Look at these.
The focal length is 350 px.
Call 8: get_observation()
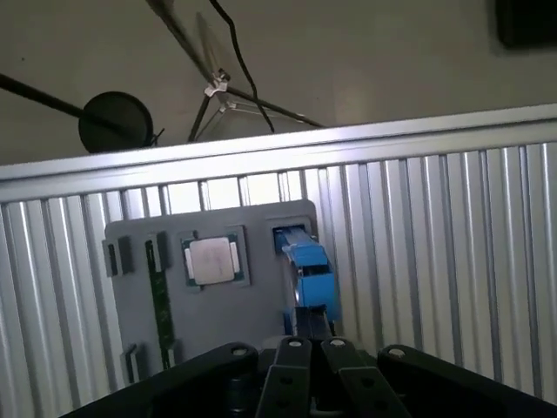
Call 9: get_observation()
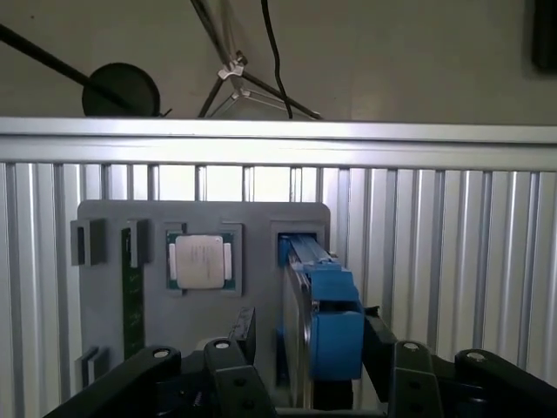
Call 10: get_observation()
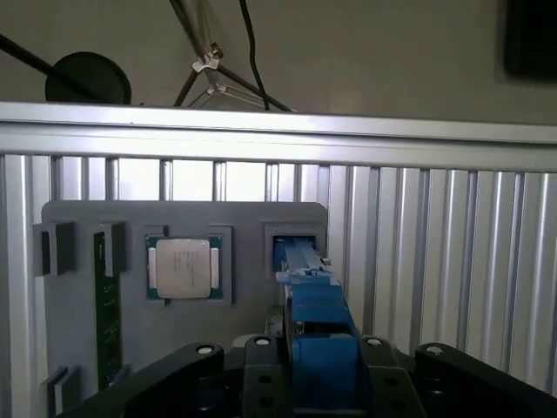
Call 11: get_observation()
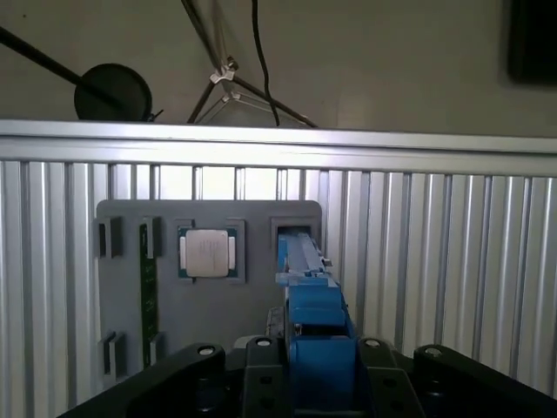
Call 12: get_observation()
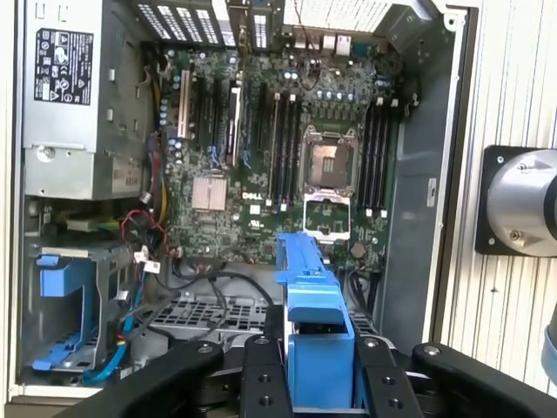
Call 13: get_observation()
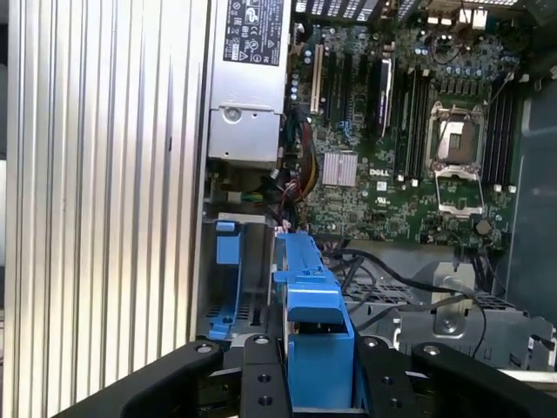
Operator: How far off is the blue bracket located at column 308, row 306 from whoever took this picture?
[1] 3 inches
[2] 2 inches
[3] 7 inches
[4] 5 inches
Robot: 4
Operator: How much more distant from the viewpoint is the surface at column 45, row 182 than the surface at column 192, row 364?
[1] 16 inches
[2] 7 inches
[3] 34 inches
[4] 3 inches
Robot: 1
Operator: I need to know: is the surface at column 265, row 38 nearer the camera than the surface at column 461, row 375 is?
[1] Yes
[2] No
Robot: 2
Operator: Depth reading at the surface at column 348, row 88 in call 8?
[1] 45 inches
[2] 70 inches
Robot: 1
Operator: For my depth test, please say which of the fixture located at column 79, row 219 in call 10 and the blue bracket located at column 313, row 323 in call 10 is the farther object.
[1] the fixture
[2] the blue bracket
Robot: 1
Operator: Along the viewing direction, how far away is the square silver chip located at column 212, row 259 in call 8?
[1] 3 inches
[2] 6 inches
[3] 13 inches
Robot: 3
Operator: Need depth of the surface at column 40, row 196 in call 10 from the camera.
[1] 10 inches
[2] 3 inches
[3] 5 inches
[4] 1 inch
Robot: 1
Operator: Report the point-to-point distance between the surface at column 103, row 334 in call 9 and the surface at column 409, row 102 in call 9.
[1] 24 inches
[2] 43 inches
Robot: 2
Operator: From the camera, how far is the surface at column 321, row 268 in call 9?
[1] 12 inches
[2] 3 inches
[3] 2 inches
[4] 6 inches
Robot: 4
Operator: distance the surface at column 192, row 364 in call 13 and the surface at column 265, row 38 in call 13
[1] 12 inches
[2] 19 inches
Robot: 1
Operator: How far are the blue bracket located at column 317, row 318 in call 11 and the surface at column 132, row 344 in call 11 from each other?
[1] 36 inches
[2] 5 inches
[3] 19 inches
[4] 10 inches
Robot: 4
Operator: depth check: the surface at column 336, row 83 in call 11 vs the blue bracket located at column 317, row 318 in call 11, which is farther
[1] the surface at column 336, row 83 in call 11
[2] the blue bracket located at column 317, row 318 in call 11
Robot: 1
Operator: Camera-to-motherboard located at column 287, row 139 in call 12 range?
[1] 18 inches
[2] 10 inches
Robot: 1
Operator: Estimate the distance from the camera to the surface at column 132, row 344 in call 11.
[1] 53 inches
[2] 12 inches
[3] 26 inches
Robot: 2
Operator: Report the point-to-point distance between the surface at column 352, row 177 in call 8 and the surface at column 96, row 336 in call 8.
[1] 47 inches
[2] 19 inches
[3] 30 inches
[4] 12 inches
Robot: 4
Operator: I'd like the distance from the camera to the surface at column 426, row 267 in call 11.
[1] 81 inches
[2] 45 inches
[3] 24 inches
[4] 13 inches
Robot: 4
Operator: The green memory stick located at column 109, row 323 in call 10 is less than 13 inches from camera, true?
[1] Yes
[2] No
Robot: 1
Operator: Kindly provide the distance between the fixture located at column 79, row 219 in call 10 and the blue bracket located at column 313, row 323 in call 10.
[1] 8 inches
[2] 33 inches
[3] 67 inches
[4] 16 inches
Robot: 1
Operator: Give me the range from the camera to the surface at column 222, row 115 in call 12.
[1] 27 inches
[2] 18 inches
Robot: 2
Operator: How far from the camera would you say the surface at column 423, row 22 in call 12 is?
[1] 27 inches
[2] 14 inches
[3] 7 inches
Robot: 2
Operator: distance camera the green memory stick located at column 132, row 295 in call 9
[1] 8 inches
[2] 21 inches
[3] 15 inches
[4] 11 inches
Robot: 4
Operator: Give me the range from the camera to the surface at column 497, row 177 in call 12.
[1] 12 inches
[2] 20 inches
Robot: 2
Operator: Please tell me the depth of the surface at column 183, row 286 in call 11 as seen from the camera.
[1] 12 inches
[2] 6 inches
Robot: 1
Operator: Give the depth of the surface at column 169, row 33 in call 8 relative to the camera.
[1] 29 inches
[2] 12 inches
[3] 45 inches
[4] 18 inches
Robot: 3
